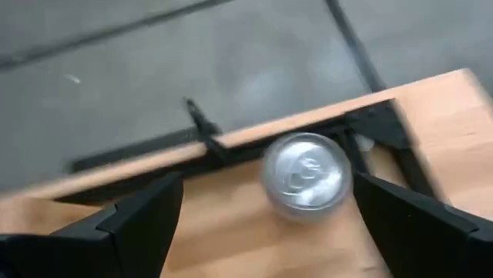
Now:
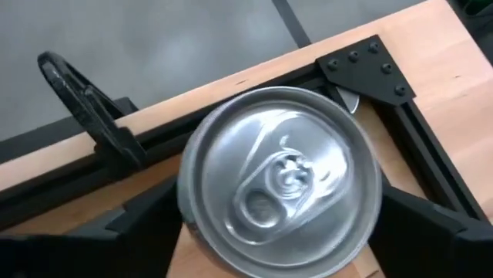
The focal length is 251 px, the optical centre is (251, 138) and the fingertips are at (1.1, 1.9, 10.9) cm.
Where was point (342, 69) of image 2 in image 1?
[361, 121]
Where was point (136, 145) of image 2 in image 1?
[227, 153]
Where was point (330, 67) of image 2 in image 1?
[352, 119]
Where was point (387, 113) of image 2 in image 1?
[396, 155]
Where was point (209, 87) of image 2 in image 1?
[272, 124]
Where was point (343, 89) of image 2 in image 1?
[361, 134]
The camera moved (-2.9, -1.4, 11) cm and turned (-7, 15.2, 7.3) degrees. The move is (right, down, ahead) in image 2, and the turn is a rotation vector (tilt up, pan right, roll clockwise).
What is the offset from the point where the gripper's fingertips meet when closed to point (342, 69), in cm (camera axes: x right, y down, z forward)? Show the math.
In image 1: (361, 121)
Lens distortion: small
With the camera's turn undone = (361, 121) rotated by (7, -15.2, -7.3) degrees = (285, 83)
Parallax in x = 285 − 342 = -57 px
Pixels from centre = 285 − 251 = 34 px
Depth = (focal length × move right − pixels from centre × move ahead) ÷ parallax = (251 × (-2.9) − 34 × 11) ÷ (-57) = (-727.9 − 374) ÷ (-57) = -1101.9 ÷ (-57) = 19.3 cm
Right of the camera = (x − centre x) × depth ÷ focal length = (342 − 251) × 19.3 ÷ 251 = 7.0 cm
Down from the camera = (y − centre y) × depth ÷ focal length = (69 − 138) × 19.3 ÷ 251 = -5.3 cm
From the fingertips = (right, down, depth) − fingertips = (7.0, -5.3, 19.3) − (1.1, 1.9, 10.9) = (5.9, -7.2, 8.4) cm
Between the fingers? no
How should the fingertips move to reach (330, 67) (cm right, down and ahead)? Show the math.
In image 1: (352, 119)
Lens distortion: small
With the camera's turn undone = (352, 119) rotated by (7, -15.2, -7.3) degrees = (277, 82)
Parallax in x = 277 − 330 = -53 px
Pixels from centre = 277 − 251 = 26 px
Depth = (focal length × move right − pixels from centre × move ahead) ÷ parallax = (251 × (-2.9) − 26 × 11) ÷ (-53) = (-727.9 − 286) ÷ (-53) = -1013.9 ÷ (-53) = 19.1 cm
Right of the camera = (x − centre x) × depth ÷ focal length = (330 − 251) × 19.1 ÷ 251 = 6.0 cm
Down from the camera = (y − centre y) × depth ÷ focal length = (67 − 138) × 19.1 ÷ 251 = -5.4 cm
From the fingertips = (right, down, depth) − fingertips = (6.0, -5.4, 19.1) − (1.1, 1.9, 10.9) = (4.9, -7.3, 8.2) cm
Between the fingers? no
